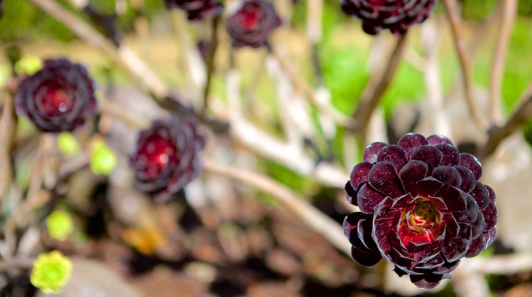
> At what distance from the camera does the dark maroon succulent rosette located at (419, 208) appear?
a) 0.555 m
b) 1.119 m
a)
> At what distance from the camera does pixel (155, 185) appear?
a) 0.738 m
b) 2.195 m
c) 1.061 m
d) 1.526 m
a)
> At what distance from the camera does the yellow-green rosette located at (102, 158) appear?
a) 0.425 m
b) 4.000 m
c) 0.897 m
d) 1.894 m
c)
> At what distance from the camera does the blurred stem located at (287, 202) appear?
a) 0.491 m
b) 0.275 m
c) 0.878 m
c)
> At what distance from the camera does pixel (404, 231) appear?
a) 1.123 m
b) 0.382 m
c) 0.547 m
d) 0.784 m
c)
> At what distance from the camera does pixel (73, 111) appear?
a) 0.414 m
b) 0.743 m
b)
